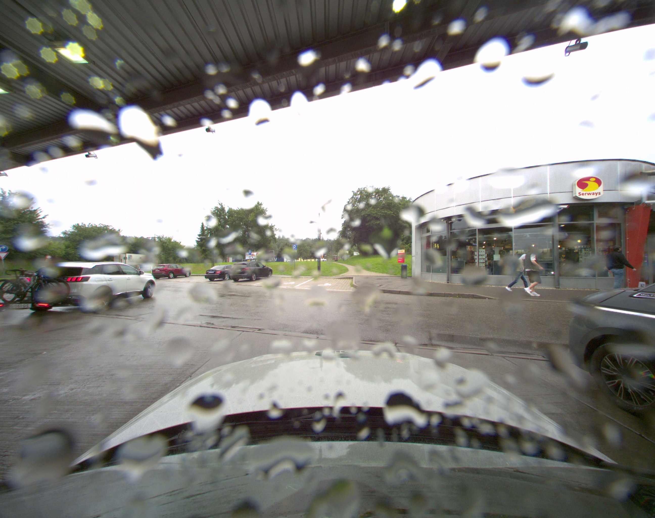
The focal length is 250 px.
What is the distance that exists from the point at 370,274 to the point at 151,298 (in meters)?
15.2

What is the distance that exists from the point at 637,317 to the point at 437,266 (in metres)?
12.8

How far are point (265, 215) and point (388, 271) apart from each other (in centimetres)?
3719

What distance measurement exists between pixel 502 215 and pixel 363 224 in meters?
32.1

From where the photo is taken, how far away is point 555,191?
35.0 feet

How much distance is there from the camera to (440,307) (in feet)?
25.1

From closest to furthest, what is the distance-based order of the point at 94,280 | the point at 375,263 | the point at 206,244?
the point at 94,280 < the point at 375,263 < the point at 206,244

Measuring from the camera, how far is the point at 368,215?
4393 cm

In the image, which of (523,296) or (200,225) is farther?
(200,225)

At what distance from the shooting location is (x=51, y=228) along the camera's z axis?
44.3 m

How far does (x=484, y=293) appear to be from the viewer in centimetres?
975

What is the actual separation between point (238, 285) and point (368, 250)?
109 feet

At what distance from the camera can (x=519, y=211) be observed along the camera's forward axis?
40.0 ft

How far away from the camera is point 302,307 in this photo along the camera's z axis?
7948 mm

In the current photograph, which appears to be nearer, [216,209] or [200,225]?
[200,225]

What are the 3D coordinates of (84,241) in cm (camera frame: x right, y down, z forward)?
(-5396, -340, 5330)

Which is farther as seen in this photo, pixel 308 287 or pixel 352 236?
pixel 352 236

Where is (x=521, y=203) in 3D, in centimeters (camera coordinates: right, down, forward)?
(863, -241, 1118)

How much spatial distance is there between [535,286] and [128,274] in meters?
15.6

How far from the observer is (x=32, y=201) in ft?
135

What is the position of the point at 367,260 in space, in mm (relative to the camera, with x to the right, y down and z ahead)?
(5069, 372, 35203)

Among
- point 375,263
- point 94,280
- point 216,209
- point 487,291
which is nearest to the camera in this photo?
point 94,280

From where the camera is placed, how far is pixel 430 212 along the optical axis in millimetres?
14721
